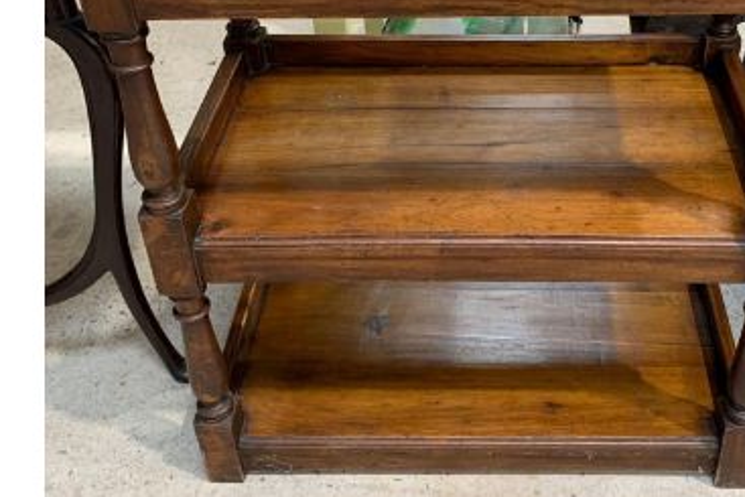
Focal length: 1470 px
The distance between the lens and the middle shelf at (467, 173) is 209 cm.
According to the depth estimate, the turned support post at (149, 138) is 188 cm from the camera.
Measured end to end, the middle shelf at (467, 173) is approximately 79 cm.
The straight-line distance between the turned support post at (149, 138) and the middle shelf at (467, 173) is 46 cm.
